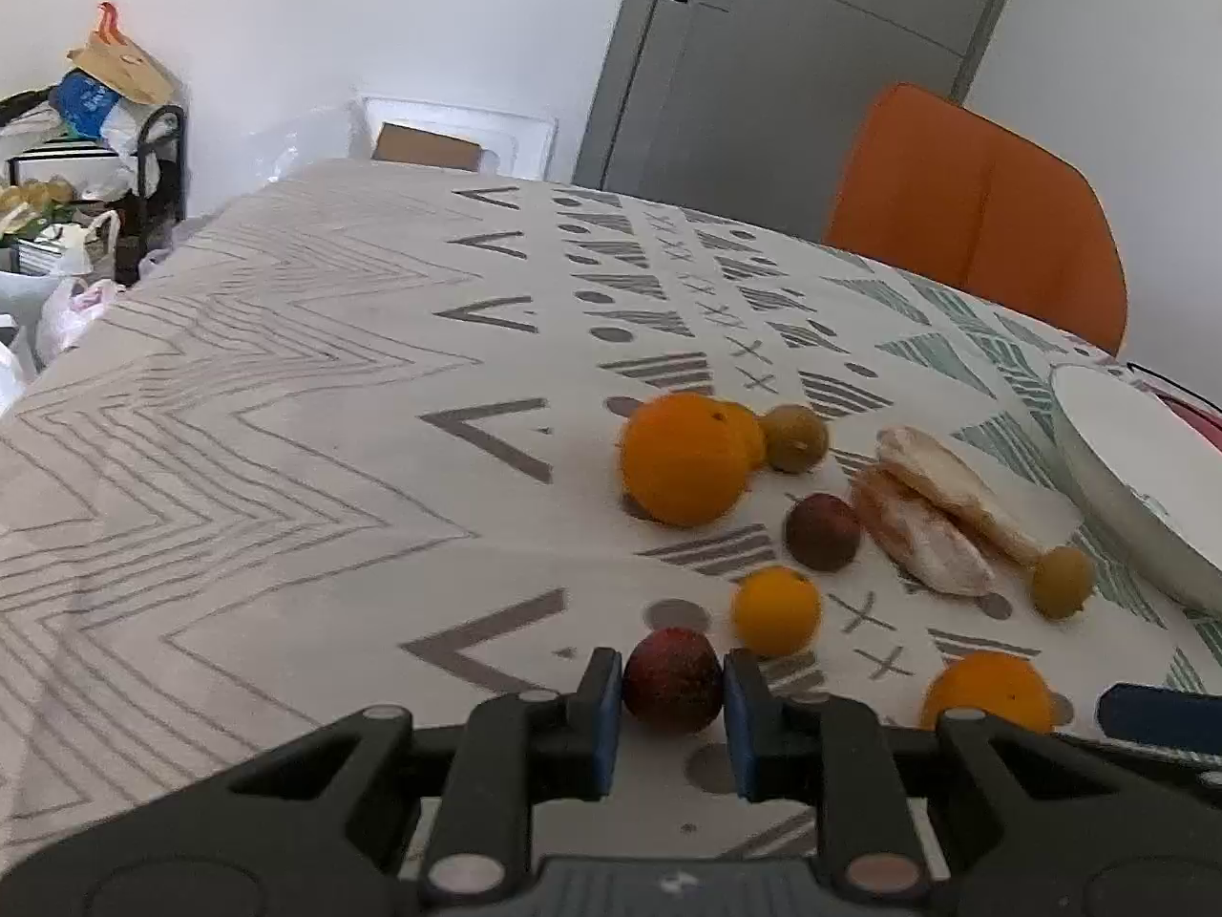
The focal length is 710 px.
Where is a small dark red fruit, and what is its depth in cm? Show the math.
Location: (672, 679)
Endpoints: (670, 735), (676, 628)
Apparent size = √((676 − 670)² + (735 − 628)²) = 107 px
Real size ≈ 2.3 cm
Depth = focal length × real size / apparent size = 710 × 2.3 / 107 = 15.3 cm
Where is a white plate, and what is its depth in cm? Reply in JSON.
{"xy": [1181, 491], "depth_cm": 36.7}
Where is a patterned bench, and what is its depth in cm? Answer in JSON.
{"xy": [236, 472], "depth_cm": 17.8}
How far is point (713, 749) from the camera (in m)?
0.164
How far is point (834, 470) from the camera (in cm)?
27.6
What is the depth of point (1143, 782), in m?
0.068
